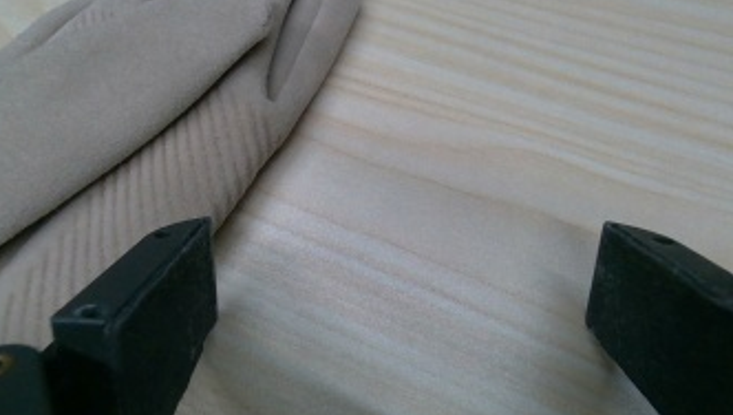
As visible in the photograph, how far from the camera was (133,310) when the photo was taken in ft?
0.197

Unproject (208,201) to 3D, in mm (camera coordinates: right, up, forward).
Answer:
(-38, 1, 114)

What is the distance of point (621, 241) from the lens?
82 mm

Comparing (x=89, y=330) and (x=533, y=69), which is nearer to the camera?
(x=89, y=330)

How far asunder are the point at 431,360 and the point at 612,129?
8.0 centimetres

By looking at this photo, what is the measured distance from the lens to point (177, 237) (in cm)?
7.7

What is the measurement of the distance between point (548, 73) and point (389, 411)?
0.334ft

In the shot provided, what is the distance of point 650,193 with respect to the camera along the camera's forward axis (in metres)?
0.120

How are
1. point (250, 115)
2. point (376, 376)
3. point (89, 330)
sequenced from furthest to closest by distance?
1. point (250, 115)
2. point (376, 376)
3. point (89, 330)

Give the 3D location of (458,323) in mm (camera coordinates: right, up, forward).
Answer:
(20, -26, 106)

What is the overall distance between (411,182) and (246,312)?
0.051 m

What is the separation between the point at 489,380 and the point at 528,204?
4.4 cm

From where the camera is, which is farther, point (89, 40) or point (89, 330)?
point (89, 40)

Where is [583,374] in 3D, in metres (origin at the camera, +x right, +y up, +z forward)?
(0.046, -0.035, 0.101)

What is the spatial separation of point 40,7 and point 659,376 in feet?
0.625

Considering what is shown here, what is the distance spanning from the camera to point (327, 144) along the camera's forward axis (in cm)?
12.8

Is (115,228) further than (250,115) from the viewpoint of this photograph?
No

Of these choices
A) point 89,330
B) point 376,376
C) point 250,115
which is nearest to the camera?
point 89,330

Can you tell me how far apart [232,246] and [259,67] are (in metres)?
0.048

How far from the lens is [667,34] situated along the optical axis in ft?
0.477

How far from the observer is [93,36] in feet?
0.391

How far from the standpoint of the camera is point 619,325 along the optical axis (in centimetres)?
8.3

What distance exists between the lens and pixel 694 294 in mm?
68
